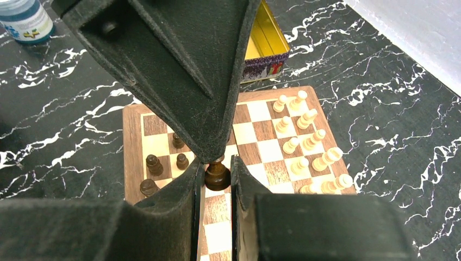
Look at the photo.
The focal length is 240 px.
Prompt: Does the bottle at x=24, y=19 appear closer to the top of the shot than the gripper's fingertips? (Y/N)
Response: Y

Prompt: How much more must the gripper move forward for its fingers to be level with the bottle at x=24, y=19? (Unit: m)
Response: 0.272 m

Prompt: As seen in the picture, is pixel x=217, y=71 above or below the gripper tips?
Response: above

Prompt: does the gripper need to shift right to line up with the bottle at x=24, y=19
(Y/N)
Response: N

